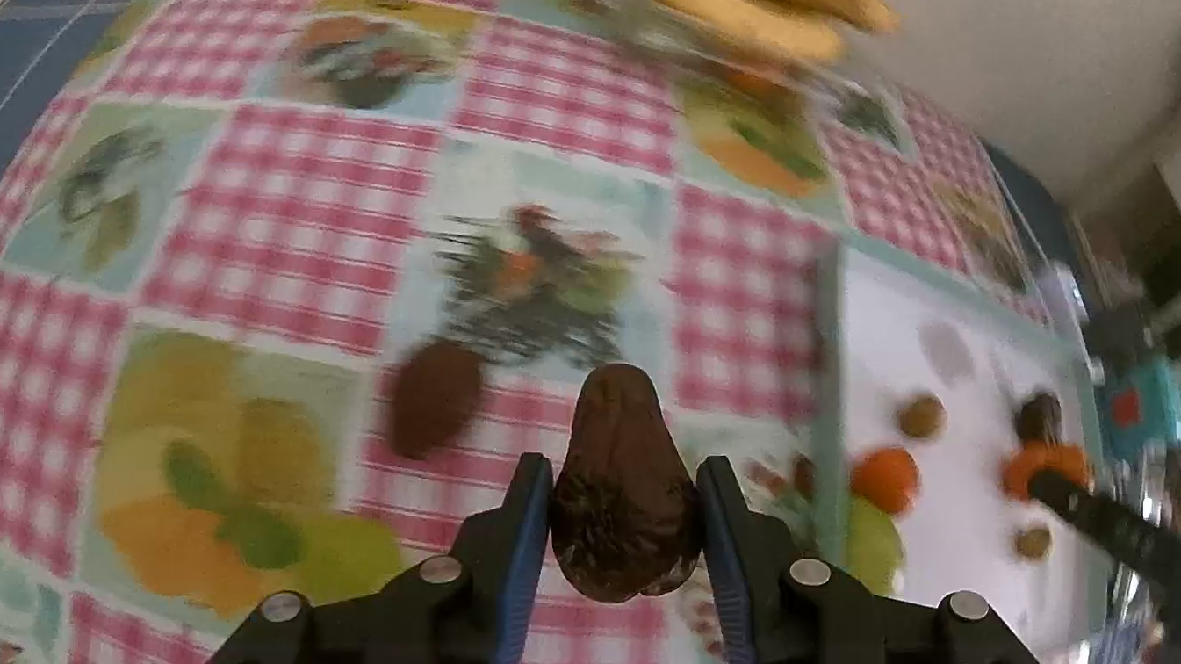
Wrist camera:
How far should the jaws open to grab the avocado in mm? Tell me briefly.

Around 29 millimetres, I'd say.

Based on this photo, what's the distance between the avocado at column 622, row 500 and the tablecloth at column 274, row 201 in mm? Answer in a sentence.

I get 208 millimetres.

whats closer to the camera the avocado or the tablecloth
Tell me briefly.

The avocado, I think.

